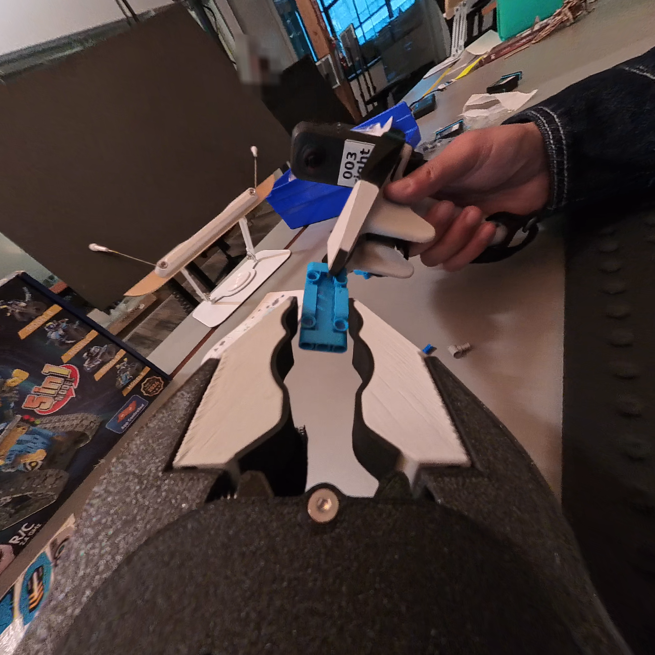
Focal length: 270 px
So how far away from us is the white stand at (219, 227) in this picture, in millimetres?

447 mm

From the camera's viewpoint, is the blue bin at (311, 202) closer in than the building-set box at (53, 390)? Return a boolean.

false

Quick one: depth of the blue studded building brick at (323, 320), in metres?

0.137 m

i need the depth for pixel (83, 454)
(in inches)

14.4 in

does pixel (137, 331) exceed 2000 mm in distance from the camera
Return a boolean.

true

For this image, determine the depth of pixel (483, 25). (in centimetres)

267.0 cm

